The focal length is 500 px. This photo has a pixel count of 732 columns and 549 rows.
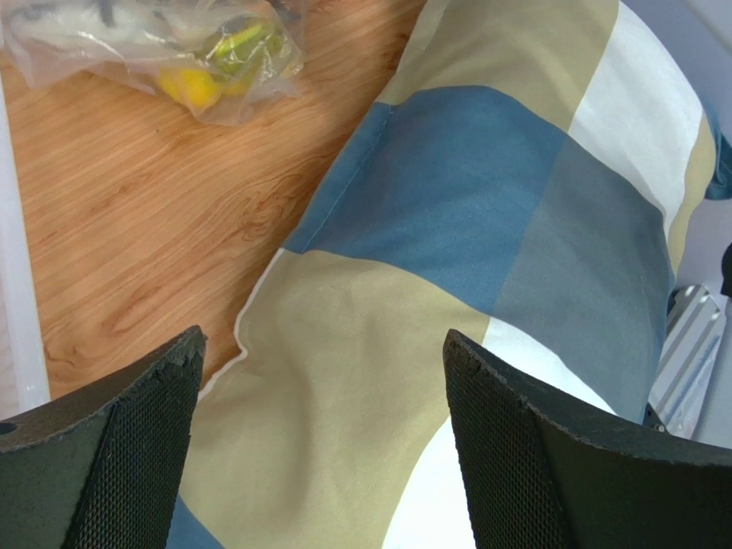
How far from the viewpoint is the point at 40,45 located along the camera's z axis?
314 millimetres

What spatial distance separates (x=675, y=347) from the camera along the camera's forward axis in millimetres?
654

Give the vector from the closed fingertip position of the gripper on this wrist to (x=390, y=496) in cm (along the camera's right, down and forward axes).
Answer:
(2.6, 10.1, 12.1)

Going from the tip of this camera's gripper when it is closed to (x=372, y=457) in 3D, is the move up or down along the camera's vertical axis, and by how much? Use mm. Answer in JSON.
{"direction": "down", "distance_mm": 79}

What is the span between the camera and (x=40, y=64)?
328 mm

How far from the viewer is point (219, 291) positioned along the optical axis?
0.391m

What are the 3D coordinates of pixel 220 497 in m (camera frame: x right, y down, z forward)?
(-0.084, 0.129, 0.277)

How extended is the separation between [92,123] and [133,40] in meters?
0.074

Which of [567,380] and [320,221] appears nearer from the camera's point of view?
[567,380]

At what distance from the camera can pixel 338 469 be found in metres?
0.264

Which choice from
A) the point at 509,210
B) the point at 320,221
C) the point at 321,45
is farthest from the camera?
the point at 321,45

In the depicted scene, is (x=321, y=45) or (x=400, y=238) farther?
(x=321, y=45)

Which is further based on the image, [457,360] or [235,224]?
[235,224]

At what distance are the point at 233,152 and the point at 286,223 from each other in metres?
0.075

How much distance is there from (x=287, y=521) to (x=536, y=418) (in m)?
0.217

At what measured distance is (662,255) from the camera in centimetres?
39.8

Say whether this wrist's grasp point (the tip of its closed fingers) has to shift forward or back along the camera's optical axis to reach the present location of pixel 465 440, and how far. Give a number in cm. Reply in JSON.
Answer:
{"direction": "back", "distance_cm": 2.0}

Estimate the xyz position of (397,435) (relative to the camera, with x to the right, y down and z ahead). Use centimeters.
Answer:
(1.7, 8.8, 27.3)

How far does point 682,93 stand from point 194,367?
51.8cm

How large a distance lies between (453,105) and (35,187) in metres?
0.310

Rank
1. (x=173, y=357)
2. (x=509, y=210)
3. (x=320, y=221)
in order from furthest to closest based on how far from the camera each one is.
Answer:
(x=320, y=221)
(x=509, y=210)
(x=173, y=357)

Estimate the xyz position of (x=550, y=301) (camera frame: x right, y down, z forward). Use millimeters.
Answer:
(118, 18, 330)

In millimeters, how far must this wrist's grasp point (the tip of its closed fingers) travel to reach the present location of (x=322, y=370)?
146

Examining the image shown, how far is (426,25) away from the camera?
1.515ft

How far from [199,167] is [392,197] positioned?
17.3 centimetres

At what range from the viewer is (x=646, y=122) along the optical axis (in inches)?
16.83

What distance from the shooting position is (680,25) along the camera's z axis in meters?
0.532
